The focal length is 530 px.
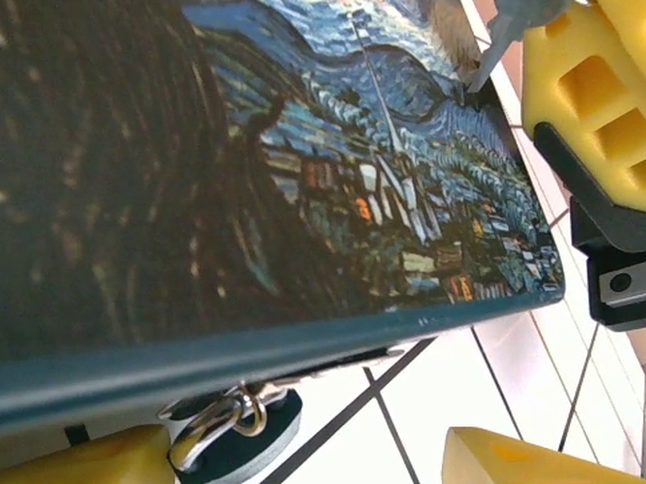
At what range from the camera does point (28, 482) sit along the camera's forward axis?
6.9cm

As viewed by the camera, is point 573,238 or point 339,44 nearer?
point 339,44

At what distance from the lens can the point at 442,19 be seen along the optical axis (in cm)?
11.5

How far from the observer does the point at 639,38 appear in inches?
3.75

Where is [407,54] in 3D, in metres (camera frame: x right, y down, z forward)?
(0.014, -0.031, 0.088)

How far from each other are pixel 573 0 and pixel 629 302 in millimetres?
92

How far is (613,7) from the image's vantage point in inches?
3.71

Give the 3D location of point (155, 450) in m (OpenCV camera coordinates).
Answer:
(-0.027, 0.034, 0.083)

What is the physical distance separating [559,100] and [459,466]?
0.07 metres

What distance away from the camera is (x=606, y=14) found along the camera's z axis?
9.5 cm

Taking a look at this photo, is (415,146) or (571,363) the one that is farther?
(571,363)

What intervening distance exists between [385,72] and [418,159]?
0.54 inches

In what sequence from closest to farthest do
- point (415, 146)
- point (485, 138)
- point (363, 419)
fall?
1. point (415, 146)
2. point (485, 138)
3. point (363, 419)

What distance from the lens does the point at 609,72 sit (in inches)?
4.19

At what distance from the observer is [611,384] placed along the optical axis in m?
0.45

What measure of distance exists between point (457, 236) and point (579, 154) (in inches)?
2.24

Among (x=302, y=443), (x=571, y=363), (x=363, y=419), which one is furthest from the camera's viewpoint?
(x=571, y=363)

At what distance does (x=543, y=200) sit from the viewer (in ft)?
1.66

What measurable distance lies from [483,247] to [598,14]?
51 mm

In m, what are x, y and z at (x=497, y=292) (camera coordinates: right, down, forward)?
(0.026, 0.008, 0.081)

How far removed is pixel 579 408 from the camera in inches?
13.88

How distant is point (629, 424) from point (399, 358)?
0.35 metres

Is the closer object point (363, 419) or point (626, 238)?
point (626, 238)
